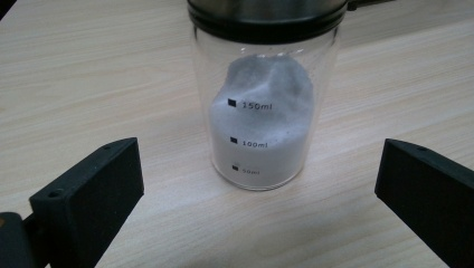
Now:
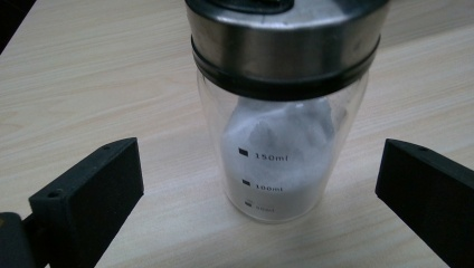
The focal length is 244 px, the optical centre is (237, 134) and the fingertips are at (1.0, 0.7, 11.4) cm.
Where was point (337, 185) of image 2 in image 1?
[317, 158]
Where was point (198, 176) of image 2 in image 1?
[186, 152]
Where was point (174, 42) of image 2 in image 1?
[164, 36]
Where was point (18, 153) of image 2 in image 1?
[1, 134]
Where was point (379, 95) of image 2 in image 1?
[355, 83]
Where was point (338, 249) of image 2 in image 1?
[319, 211]
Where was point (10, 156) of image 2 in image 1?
out of view
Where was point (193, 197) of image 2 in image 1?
[182, 170]
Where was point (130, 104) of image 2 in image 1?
[119, 89]
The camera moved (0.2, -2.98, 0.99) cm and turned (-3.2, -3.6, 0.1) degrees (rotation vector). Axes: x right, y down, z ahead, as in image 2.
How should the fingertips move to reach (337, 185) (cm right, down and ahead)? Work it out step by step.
Same point in image 1: (317, 158)
Lens distortion: small
Corrected for the turn = (317, 158) rotated by (3.2, 3.6, -0.1) degrees = (334, 145)
Shift in y = 145 - 185 = -40 px
Pixels from centre = 145 - 134 = 11 px
Depth = (focal length * move down - pixels from centre * move ahead) / shift = (244 * (-2.98) - 11 * 0.99) / (-40) = (-727.12 - 10.89) / (-40) = -738.01 / (-40) = 18.5 cm
Right of the camera = (x - centre x) * depth / focal length = (337 - 237) * 18.5 / 244 = 7.6 cm
Down from the camera = (y - centre y) * depth / focal length = (185 - 134) * 18.5 / 244 = 3.9 cm
From the fingertips = (right, down, depth) - fingertips = (7.6, 3.9, 18.5) - (1.0, 0.7, 11.4) = (6.6, 3.2, 7.1) cm
Would the fingertips close on that exact spot? no
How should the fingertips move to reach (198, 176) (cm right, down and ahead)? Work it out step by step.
Same point in image 1: (186, 152)
Lens distortion: small
Corrected for the turn = (186, 152) rotated by (3.2, 3.6, -0.1) degrees = (202, 138)
Shift in y = 138 - 176 = -38 px
Pixels from centre = 138 - 134 = 4 px
Depth = (focal length * move down - pixels from centre * move ahead) / shift = (244 * (-2.98) - 4 * 0.99) / (-38) = (-727.12 - 3.96) / (-38) = -731.08 / (-38) = 19.2 cm
Right of the camera = (x - centre x) * depth / focal length = (198 - 237) * 19.2 / 244 = -3.1 cm
Down from the camera = (y - centre y) * depth / focal length = (176 - 134) * 19.2 / 244 = 3.3 cm
From the fingertips = (right, down, depth) - fingertips = (-3.1, 3.3, 19.2) - (1.0, 0.7, 11.4) = (-4.1, 2.6, 7.8) cm
Would the fingertips close on that exact spot? no
